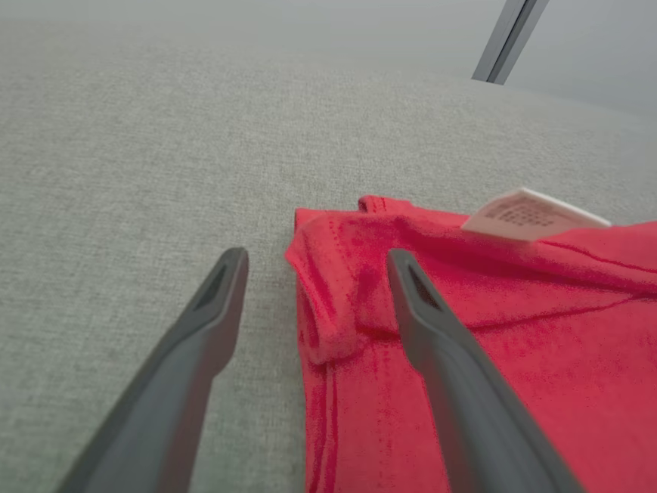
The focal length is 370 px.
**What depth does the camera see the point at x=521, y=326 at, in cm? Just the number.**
14.8

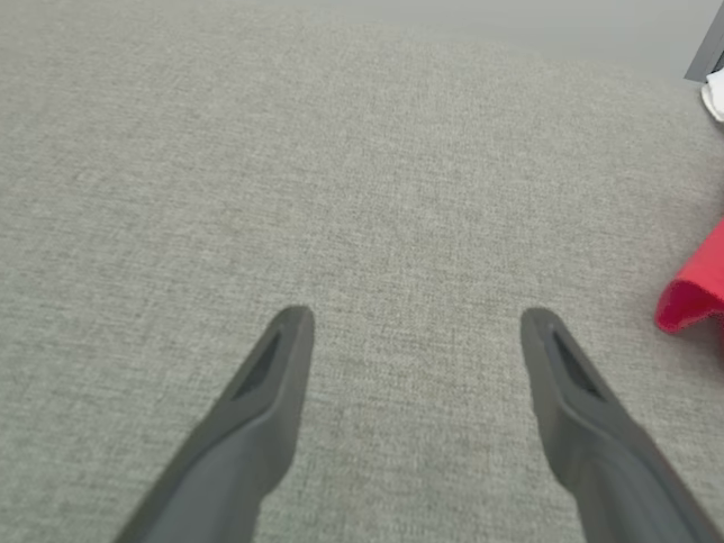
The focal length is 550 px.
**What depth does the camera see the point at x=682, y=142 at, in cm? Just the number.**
25.7

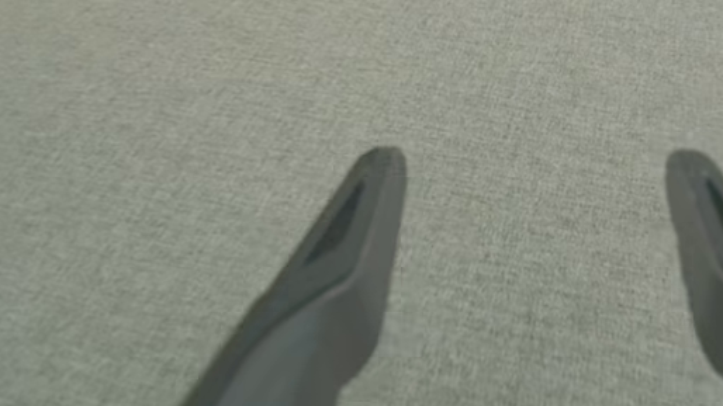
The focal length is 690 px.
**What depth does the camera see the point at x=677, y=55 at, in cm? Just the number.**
22.4

